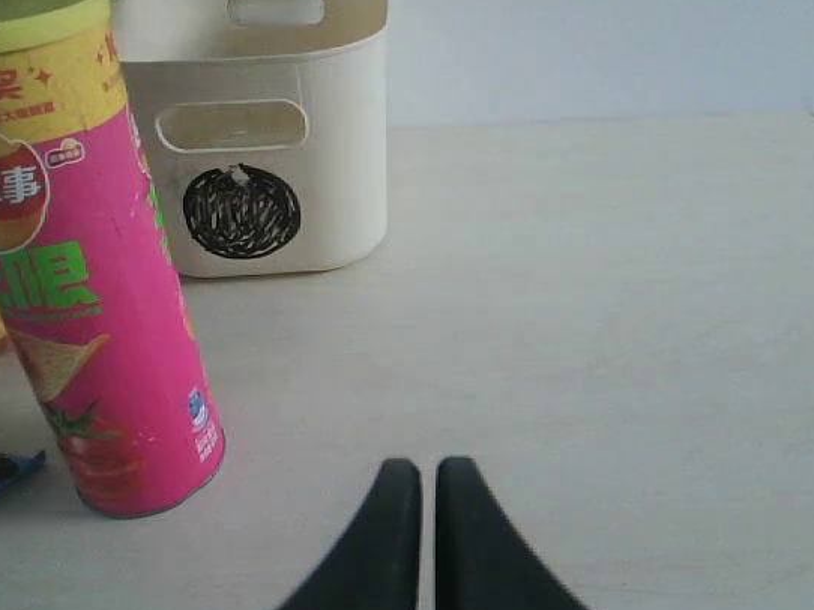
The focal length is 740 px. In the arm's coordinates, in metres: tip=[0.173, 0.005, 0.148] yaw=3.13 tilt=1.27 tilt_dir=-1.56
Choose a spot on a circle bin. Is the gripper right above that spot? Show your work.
Circle bin: at (257, 86)
Going straight down, the gripper lands: below the image
Error right in the image ≈ -0.092 m
Error up in the image ≈ 0.299 m
Image right, in the arm's axes = (cos(yaw), sin(yaw)) = (cos(3.13), sin(3.13)) = (-1.000, 0.012)
Image up, in the arm's axes = (-sin(yaw), cos(yaw)) = (-0.012, -1.000)
Move = error right * image right + error up * image up = -0.092 * (-1.000, 0.012) + 0.299 * (-0.012, -1.000) = (0.088, -0.300) m
Goal = tip + move = (0.173, 0.005) + (0.088, -0.300) = (0.261, -0.295) m
Length of the move = sqrt(0.088^2 + (-0.300)^2) = 0.313 m
Lined up (within 0.02 m)? 0.313 >= 0.02, so no
